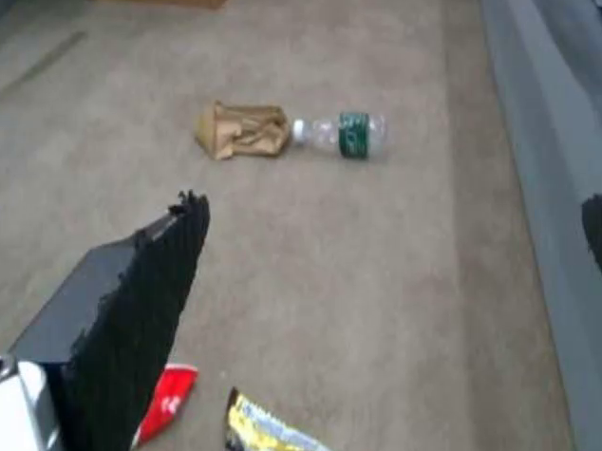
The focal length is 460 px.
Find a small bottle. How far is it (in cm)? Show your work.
Pixel: (355, 134)
Endpoints: (292, 135), (385, 135)
Size in pixels = 385 − 292 = 93 px
Actual size ≈ 18.0 cm
Distance from the camera = focal length × actual size / size in pixels = 460 × 18.0 / 93 = 89.0 cm
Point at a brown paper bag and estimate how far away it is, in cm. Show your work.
Pixel: (228, 129)
Endpoints: (196, 130), (290, 130)
Size in pixels = 290 − 196 = 94 px
Actual size ≈ 18.4 cm
Distance from the camera = focal length × actual size / size in pixels = 460 × 18.4 / 94 = 90.0 cm
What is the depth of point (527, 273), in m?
0.708
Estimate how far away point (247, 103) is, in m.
1.020
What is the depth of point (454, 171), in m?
0.881
